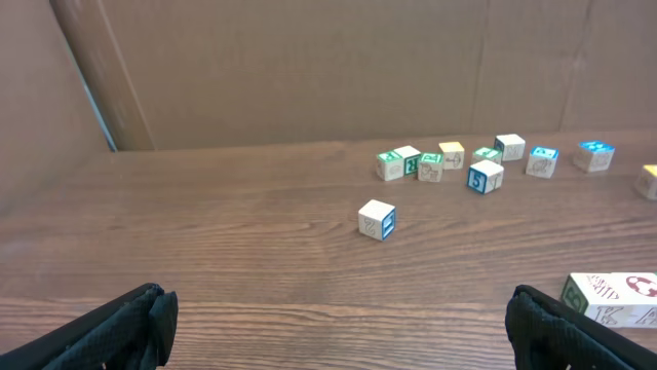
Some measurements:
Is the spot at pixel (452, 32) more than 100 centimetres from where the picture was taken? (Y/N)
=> N
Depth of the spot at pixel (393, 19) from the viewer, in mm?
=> 516 millimetres
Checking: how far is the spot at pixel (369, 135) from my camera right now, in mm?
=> 624 millimetres
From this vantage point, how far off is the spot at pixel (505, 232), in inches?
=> 14.1 inches
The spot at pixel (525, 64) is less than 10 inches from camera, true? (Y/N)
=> N
